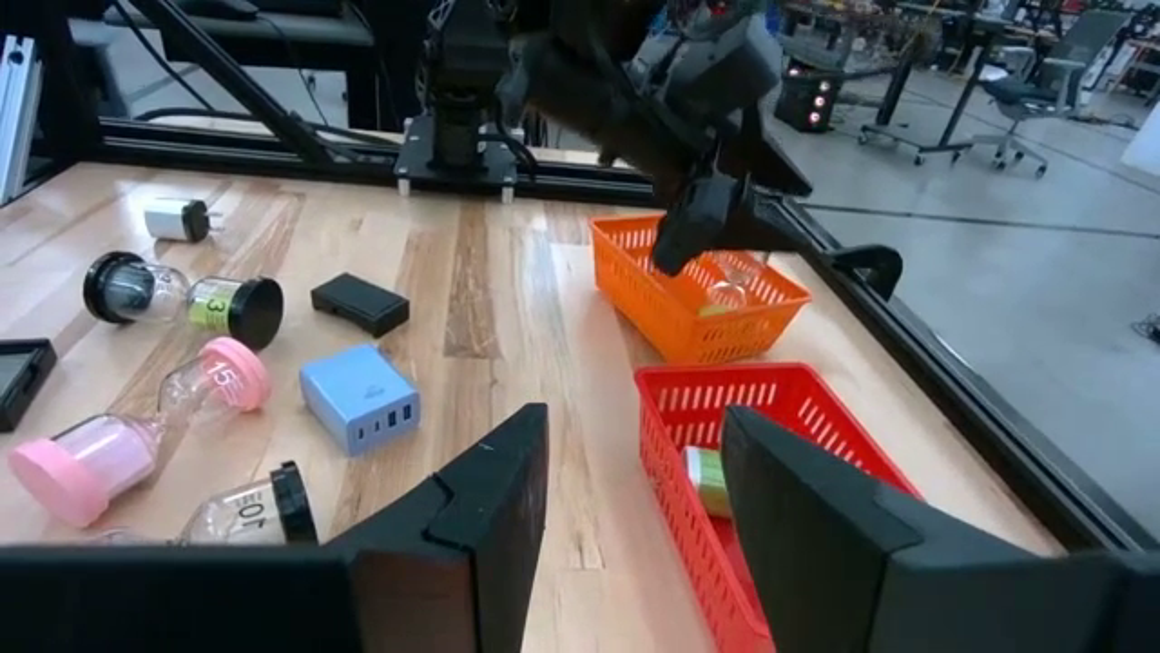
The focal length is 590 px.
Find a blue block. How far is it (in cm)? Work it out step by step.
Pixel: (359, 398)
Edge pixels: (317, 417), (401, 375)
Apparent size = sqrt((401 - 317)^2 + (417 - 375)^2) = 94 px
Real size ≈ 5.0 cm
Depth = focal length * real size / apparent size = 590 * 5.0 / 94 = 31.4 cm
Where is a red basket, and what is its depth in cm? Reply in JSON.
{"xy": [686, 392], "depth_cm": 33.6}
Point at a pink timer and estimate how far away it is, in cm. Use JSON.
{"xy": [75, 468], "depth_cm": 24.6}
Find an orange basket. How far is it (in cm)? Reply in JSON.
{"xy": [658, 300], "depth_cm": 41.2}
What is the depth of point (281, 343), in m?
0.388
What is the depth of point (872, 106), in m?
5.015
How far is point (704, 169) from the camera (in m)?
0.357
